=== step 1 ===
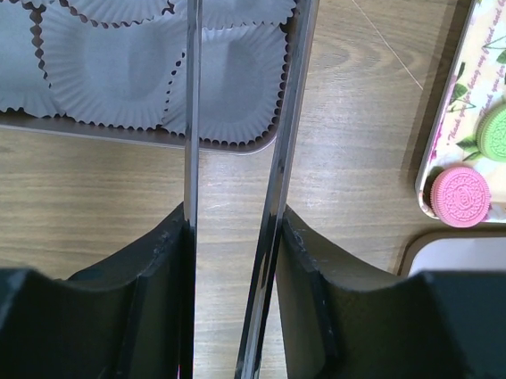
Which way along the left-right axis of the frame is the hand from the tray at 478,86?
left

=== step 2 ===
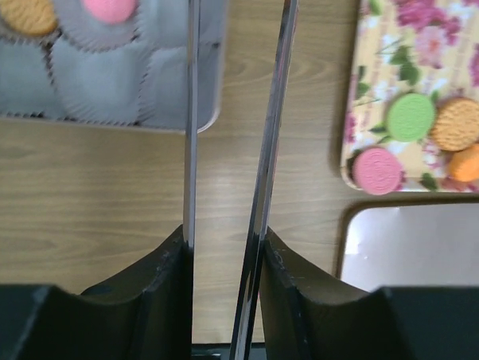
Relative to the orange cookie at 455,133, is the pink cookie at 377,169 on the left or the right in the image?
left

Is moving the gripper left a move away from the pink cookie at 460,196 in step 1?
yes

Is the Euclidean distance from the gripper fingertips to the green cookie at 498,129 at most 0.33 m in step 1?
yes

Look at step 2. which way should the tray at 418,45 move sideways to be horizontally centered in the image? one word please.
left

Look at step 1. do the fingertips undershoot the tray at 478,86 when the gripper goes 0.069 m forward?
yes

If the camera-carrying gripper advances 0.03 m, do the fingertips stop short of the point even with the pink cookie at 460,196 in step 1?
yes

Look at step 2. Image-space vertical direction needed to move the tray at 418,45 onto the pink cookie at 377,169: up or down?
down

